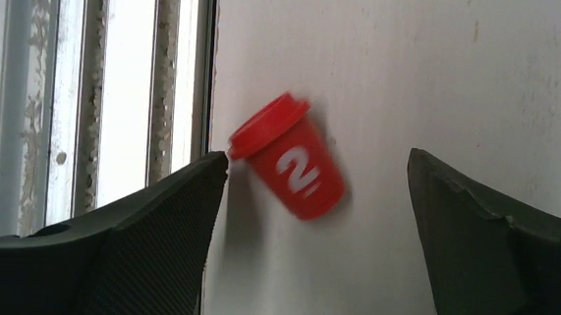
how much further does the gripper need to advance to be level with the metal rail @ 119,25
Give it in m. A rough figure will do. 0.05
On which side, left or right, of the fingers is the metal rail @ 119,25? left
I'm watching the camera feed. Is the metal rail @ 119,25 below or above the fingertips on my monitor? above
